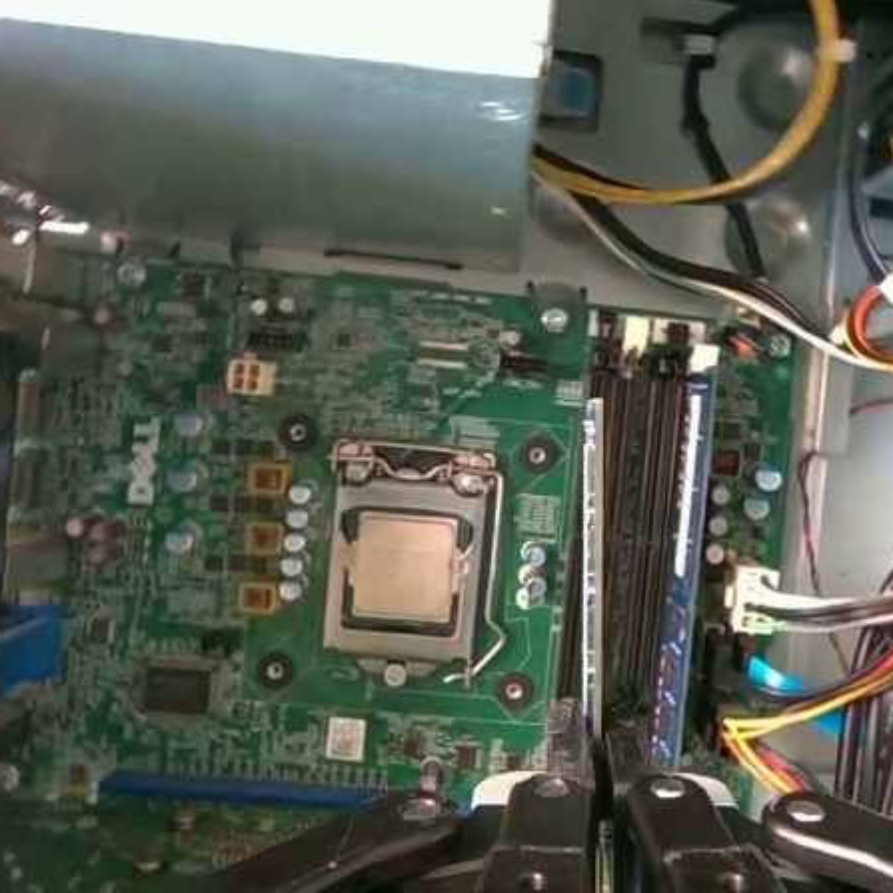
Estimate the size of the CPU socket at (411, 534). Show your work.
Actual size ≈ 6.8 cm
Edges: (401, 662), (419, 445)
Apparent size = sqrt((419 - 401)^2 + (662 - 445)^2) = 218 px
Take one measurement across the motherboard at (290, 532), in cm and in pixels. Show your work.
Actual size ≈ 16.4 cm
Edges: (269, 799), (312, 277)
Apparent size = sqrt((312 - 269)^2 + (799 - 277)^2) = 524 px
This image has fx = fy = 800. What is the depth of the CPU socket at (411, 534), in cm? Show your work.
Depth = focal length * actual size / apparent size = 800 * 6.8 / 218 = 25.0 cm
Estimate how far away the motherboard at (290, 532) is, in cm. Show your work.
Depth = focal length * actual size / apparent size = 800 * 16.4 / 524 = 25.0 cm
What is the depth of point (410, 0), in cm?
10.9
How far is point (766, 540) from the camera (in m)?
0.26
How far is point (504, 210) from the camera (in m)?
0.18
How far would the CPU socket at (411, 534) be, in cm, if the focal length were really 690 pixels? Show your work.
Depth = focal length * actual size / apparent size = 690 * 6.8 / 218 = 21.5 cm
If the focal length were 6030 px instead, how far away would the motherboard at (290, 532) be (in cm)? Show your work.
Depth = focal length * actual size / apparent size = 6030 * 16.4 / 524 = 188.7 cm
